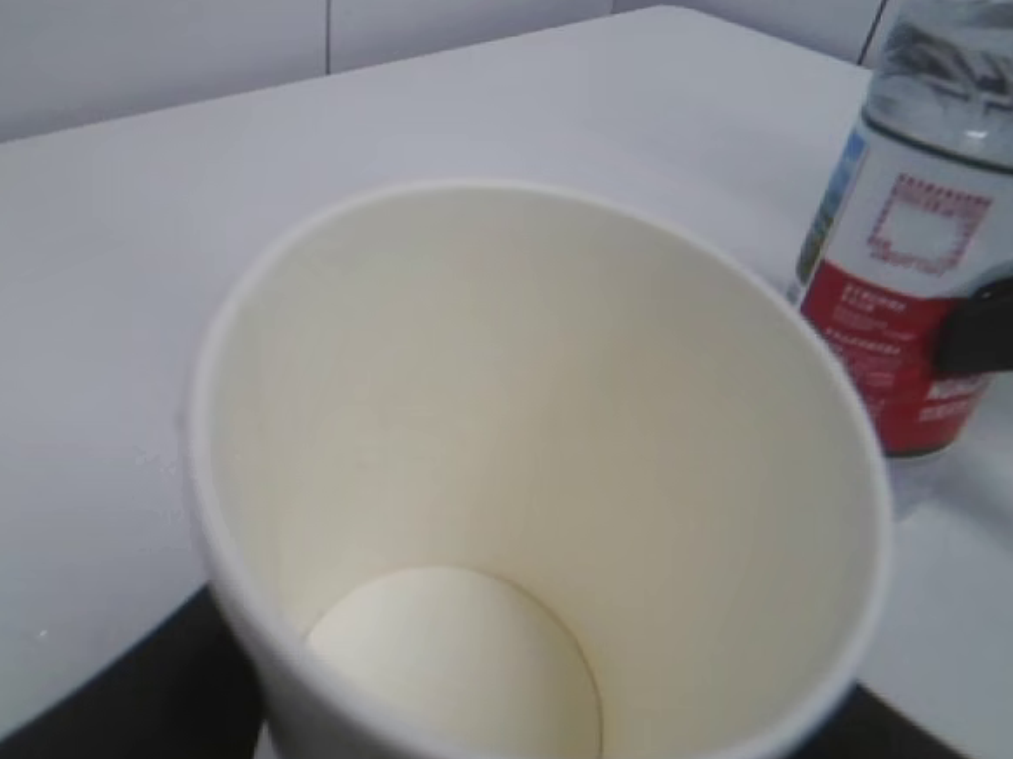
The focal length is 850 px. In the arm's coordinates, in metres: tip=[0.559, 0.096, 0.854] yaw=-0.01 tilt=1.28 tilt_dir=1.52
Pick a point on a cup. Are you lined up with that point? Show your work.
Cup: pixel (519, 385)
Going straight down, the gripper lands at: (451, 739)
Error right in the picture ≈ 0.003 m
Error up in the picture ≈ 0.027 m
Picture right, in the arm's axes = (cos(yaw), sin(yaw)) = (cos(-0.01), sin(-0.01)) = (1.000, -0.010)
Picture up, in the arm's axes = (-sin(yaw), cos(yaw)) = (0.010, 1.000)
Move = error right · picture right + error up · picture up = 0.003 · (1.000, -0.010) + 0.027 · (0.010, 1.000) = (0.003, 0.027) m
Goal = tip + move = (0.559, 0.096) + (0.003, 0.027) = (0.562, 0.123) m
Length of the move = √(0.003² + 0.027²) = 0.027 m
Lined up (within 0.02 m)? 0.027 ≥ 0.02, so no
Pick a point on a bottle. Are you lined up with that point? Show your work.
Bottle: pixel (909, 268)
Going straight down, the gripper lands at: (451, 739)
Error right in the picture ≈ 0.101 m
Error up in the picture ≈ 0.102 m
Picture right, in the arm's axes = (cos(yaw), sin(yaw)) = (cos(-0.01), sin(-0.01)) = (1.000, -0.010)
Picture up, in the arm's axes = (-sin(yaw), cos(yaw)) = (0.010, 1.000)
Move = error right · picture right + error up · picture up = 0.101 · (1.000, -0.010) + 0.102 · (0.010, 1.000) = (0.102, 0.101) m
Goal = tip + move = (0.559, 0.096) + (0.102, 0.101) = (0.661, 0.197) m
Length of the move = √(0.102² + 0.101²) = 0.144 m
Lined up (within 0.02 m)? 0.144 ≥ 0.02, so no
